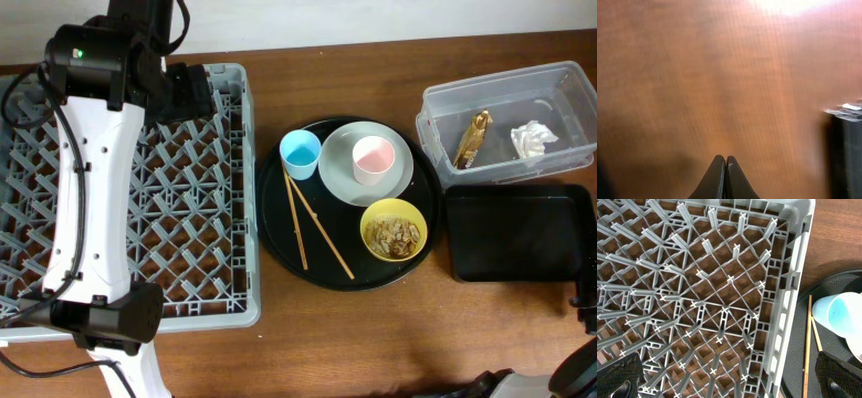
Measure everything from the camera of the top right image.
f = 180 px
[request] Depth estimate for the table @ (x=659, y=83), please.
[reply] 4.6 in
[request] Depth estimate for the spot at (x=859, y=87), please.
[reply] 5.9 in
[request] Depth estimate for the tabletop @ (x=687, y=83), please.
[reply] 4.8 in
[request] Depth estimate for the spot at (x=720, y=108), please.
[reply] 5.1 in
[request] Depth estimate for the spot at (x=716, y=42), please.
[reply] 4.7 in
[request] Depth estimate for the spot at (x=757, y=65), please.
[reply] 5.1 in
